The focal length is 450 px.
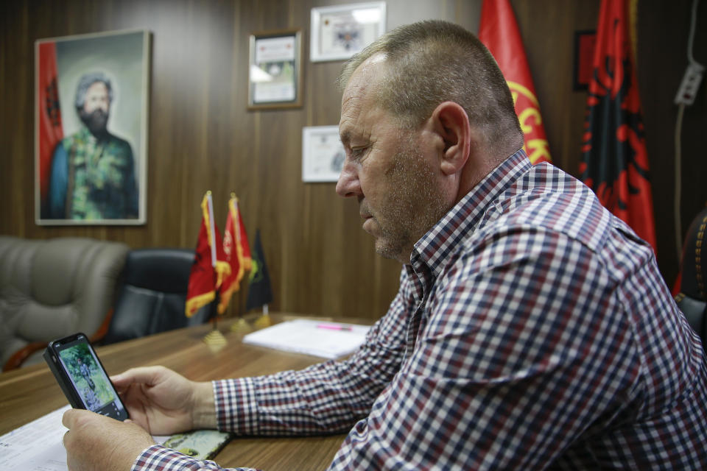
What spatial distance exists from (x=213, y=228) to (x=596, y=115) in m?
1.64

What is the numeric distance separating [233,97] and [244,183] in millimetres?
489

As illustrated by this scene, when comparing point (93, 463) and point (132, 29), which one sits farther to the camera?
point (132, 29)

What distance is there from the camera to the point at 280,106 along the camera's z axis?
244cm

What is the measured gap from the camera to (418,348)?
0.51 m

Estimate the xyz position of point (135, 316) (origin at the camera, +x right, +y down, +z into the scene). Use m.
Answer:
(-1.00, 0.37, 2.06)

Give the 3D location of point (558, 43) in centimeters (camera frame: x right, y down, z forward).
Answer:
(95, -89, 208)

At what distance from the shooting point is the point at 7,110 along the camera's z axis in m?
2.93

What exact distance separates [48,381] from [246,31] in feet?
6.74

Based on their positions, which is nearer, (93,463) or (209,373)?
(93,463)

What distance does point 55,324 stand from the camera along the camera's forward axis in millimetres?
2287

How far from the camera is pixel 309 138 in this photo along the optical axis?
240 centimetres

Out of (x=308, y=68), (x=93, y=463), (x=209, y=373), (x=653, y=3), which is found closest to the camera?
(x=93, y=463)

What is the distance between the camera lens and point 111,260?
2270mm

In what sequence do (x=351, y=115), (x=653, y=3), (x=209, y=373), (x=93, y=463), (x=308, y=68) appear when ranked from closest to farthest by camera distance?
(x=93, y=463) < (x=351, y=115) < (x=209, y=373) < (x=653, y=3) < (x=308, y=68)

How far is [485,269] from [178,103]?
2.56 m

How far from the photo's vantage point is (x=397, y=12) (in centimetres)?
225

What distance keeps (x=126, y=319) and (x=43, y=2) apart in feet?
7.22

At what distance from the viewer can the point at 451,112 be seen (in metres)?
0.65

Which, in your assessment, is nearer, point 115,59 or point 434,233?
point 434,233

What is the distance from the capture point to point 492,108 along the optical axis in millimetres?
700

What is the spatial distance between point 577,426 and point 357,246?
192 cm

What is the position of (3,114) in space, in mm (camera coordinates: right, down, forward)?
(-2292, -793, 2945)
